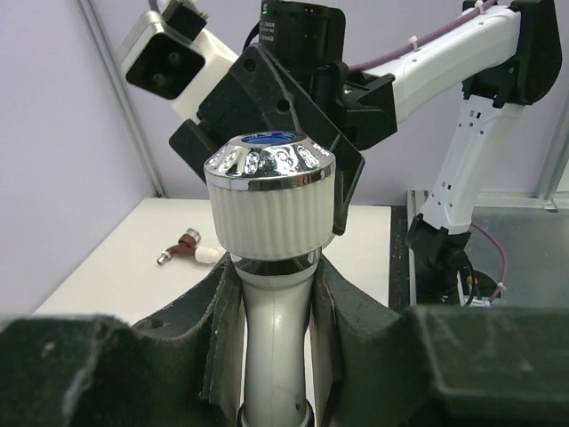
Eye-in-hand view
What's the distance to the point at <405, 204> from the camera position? 85.0 centimeters, roughly.
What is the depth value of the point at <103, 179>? It's 87.6 centimeters away.
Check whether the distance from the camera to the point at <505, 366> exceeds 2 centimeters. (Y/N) Y.
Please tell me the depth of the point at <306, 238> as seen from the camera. Close to 9.2 centimeters.
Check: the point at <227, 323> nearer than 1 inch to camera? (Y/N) N.
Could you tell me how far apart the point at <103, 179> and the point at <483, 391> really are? Around 97.7 centimeters.
